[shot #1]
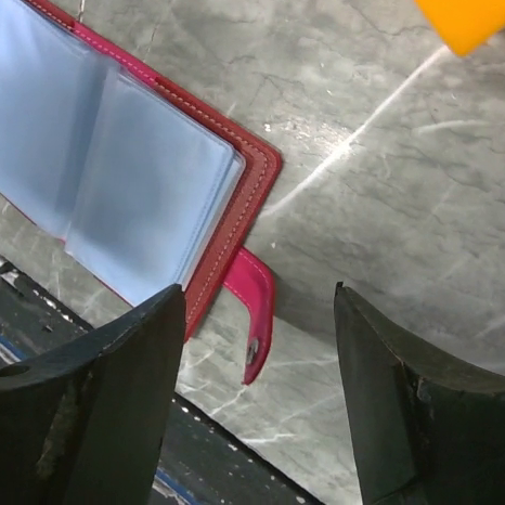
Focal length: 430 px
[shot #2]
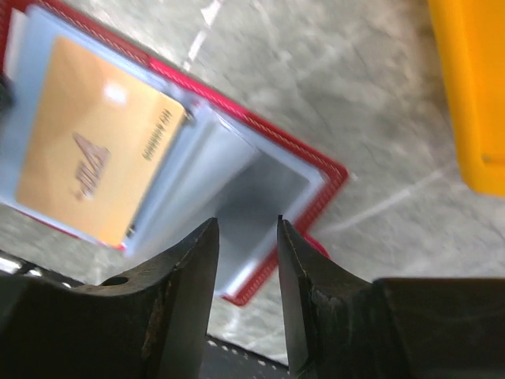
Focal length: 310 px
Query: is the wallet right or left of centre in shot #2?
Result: left
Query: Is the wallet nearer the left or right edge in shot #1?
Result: left
